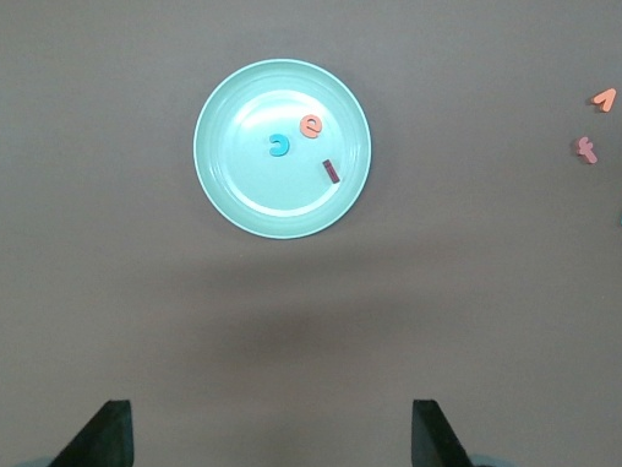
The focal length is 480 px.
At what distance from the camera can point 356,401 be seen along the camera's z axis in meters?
0.60

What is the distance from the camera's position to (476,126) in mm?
550

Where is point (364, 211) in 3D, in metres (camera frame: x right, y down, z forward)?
(0.063, -0.026, 0.565)

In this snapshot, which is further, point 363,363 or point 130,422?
point 363,363

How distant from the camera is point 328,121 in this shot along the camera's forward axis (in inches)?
21.21

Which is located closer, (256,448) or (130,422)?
(130,422)

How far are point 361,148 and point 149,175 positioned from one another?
24.8 cm

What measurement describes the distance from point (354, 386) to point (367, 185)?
0.25m

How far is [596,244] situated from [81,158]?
624 millimetres

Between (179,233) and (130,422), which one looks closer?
(130,422)

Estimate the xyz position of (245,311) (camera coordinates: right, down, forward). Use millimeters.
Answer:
(-81, 96, 583)

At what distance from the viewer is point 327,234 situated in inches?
22.38

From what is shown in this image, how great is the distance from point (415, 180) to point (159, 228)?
309 millimetres

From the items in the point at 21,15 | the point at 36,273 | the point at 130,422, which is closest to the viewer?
the point at 130,422

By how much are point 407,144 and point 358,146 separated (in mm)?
61

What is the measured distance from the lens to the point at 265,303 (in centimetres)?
58.2

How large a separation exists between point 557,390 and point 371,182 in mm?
360

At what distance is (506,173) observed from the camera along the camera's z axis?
1.838 feet

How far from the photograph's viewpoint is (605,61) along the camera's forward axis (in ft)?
1.77

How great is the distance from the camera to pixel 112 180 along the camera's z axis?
21.80 inches

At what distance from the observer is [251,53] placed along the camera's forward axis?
532 millimetres

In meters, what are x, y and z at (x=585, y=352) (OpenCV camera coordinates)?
(0.346, 0.150, 0.600)

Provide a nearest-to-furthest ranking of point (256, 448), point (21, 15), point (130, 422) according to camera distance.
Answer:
1. point (130, 422)
2. point (21, 15)
3. point (256, 448)
